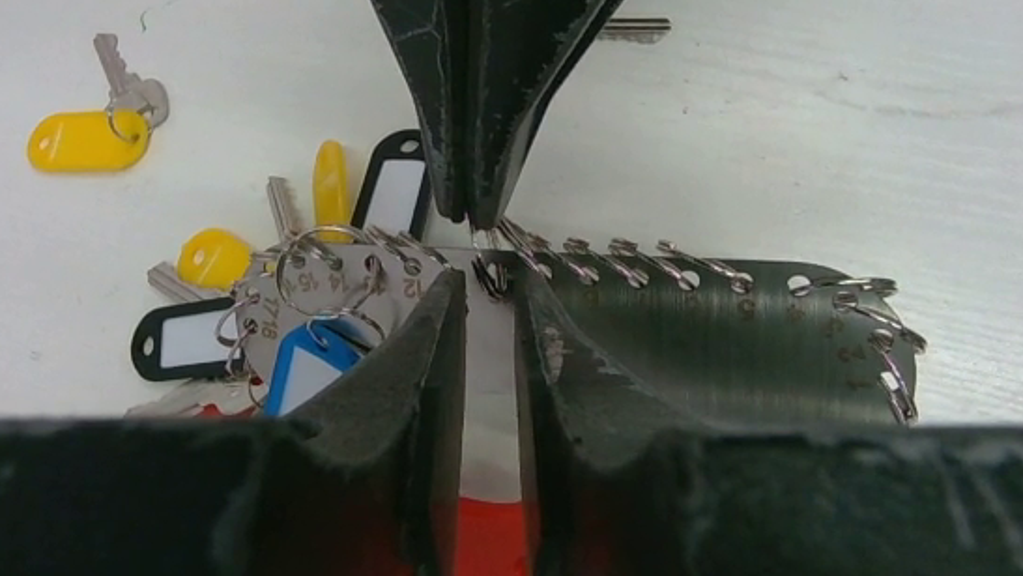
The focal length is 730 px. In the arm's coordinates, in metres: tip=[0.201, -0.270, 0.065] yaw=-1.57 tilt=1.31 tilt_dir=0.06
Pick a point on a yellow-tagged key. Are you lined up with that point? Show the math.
Yellow-tagged key: at (70, 143)
Spot straight below the gripper: (492, 289)
Error right in the image ≈ -0.159 m
Error up in the image ≈ 0.074 m
Image right, in the arm's axes = (cos(yaw), sin(yaw)) = (cos(-1.57), sin(-1.57)) = (0.001, -1.000)
Image up, in the arm's axes = (-sin(yaw), cos(yaw)) = (1.000, 0.001)
Move = error right × image right + error up × image up = -0.159 × (0.001, -1.000) + 0.074 × (1.000, 0.001) = (0.074, 0.159) m
New position = tip + move = (0.201, -0.270) + (0.074, 0.159) = (0.275, -0.111) m
Distance to move = √(0.074² + 0.159²) = 0.175 m
Lined up (within 0.02 m)? 0.175 ≥ 0.02, so no
